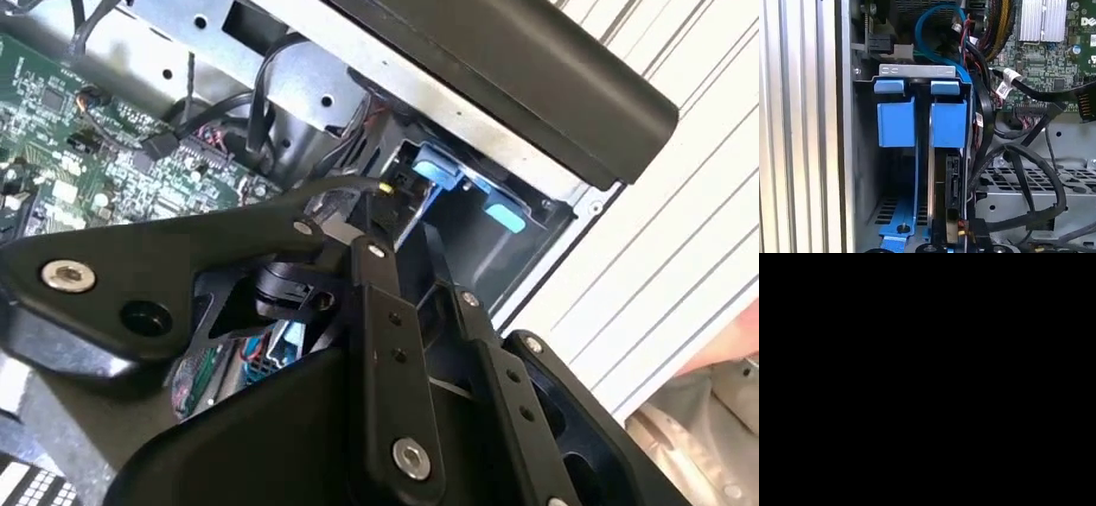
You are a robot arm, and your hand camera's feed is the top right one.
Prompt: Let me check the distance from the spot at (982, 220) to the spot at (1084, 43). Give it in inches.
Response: roughly 9.3 in

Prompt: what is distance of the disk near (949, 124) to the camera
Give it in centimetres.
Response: Its depth is about 17.4 cm.

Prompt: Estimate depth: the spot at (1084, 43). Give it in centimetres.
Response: It's 29.8 cm away.

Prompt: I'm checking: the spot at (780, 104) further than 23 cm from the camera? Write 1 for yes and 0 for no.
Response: 1

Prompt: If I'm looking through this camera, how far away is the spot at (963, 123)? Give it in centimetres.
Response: Close to 17.4 cm.

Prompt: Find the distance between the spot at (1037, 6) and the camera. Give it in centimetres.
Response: Estimated at 28.8 cm.

